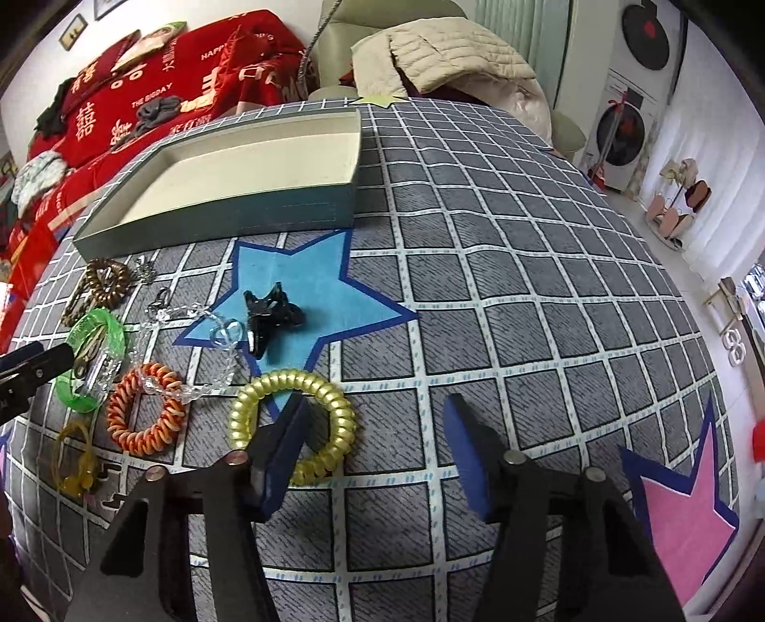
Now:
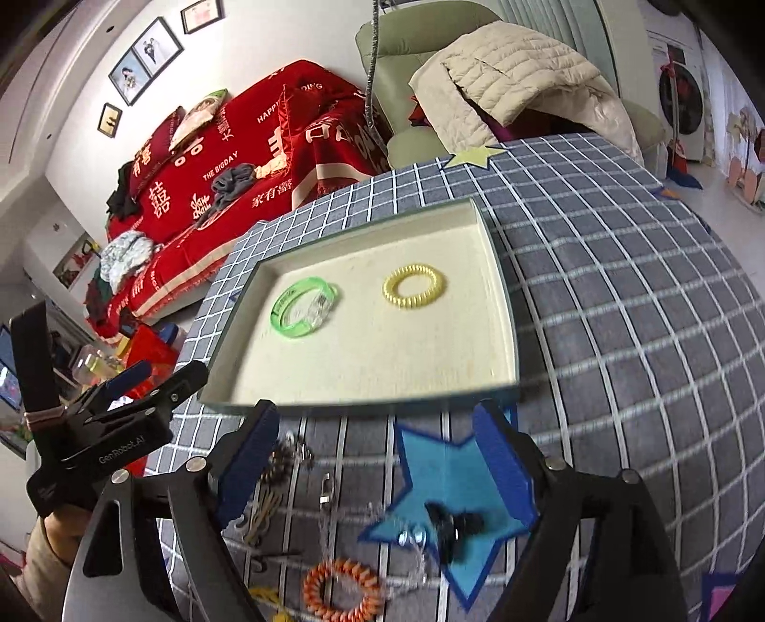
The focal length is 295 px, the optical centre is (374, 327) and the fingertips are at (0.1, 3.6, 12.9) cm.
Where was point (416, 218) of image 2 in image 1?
[303, 119]
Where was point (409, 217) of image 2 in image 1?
[297, 117]
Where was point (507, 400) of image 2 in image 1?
[343, 221]
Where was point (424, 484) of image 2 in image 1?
[249, 283]
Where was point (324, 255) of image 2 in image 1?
[218, 145]
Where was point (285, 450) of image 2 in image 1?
[133, 275]
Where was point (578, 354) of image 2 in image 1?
[423, 205]
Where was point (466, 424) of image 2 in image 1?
[301, 238]
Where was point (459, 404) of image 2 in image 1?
[298, 226]
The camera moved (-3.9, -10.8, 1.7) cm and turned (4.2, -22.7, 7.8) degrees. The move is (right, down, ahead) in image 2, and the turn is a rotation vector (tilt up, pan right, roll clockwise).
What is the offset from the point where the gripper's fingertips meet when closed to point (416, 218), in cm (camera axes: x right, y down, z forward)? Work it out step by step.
Match in image 1: (303, 119)
Lens distortion: too large to triangulate
Depth by eye ≈ 30.3 cm
Right of the camera ≈ 4.5 cm
Down from the camera ≈ -11.7 cm
From the fingertips = (right, down, depth) − fingertips = (4.5, -11.7, 30.3) − (0.1, 3.6, 12.9) = (4.4, -15.3, 17.4) cm
Would the fingertips close on that exact spot? no
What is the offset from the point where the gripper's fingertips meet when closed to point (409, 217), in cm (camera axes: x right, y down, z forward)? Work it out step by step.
Match in image 1: (297, 117)
Lens distortion: too large to triangulate
Depth by eye ≈ 30.4 cm
Right of the camera ≈ 3.8 cm
Down from the camera ≈ -11.9 cm
From the fingertips = (right, down, depth) − fingertips = (3.8, -11.9, 30.4) − (0.1, 3.6, 12.9) = (3.7, -15.5, 17.5) cm
Would the fingertips close on that exact spot? no
